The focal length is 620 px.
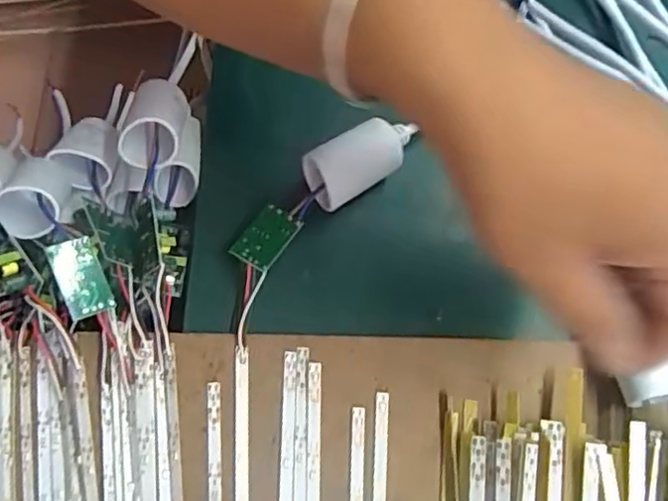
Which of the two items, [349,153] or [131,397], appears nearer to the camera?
[131,397]

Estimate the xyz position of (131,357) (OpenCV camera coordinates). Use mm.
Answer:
(-97, 51, 285)

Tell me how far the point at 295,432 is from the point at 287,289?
0.229ft

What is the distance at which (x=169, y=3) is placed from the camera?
25.8cm

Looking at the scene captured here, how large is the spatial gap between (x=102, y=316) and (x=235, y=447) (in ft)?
0.284

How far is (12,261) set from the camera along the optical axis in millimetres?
263

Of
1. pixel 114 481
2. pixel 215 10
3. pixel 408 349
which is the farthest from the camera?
pixel 408 349

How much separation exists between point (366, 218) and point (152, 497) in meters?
0.172

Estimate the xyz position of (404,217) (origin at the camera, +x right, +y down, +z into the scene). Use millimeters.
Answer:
(35, -16, 333)

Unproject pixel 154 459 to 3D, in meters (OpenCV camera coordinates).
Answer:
(-0.083, 0.097, 0.274)

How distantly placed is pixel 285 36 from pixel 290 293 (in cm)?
12.6

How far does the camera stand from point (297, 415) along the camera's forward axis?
0.947 feet

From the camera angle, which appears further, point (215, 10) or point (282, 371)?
point (282, 371)

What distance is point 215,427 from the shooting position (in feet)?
0.928

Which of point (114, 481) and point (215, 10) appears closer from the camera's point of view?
point (215, 10)

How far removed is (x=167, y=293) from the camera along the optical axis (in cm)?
30.2

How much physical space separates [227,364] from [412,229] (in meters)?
0.120

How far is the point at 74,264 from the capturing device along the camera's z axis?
0.275 metres

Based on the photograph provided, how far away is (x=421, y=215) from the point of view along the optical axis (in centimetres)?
33.5

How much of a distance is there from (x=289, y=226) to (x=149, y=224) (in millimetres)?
67

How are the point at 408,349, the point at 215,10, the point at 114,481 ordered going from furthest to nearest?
the point at 408,349 > the point at 114,481 > the point at 215,10

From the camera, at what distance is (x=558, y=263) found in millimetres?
201

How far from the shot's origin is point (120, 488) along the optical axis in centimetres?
26.9
